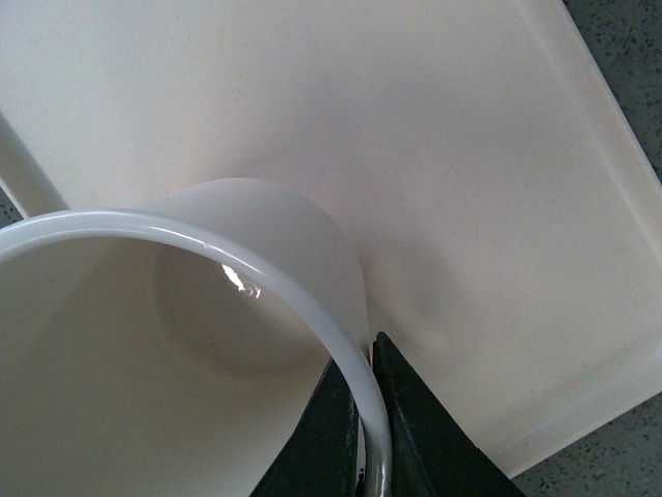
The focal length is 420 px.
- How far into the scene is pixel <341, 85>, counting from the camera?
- 16.6 cm.
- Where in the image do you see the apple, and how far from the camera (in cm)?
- No apple in view.
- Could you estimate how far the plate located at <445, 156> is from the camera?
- 17.1 cm.
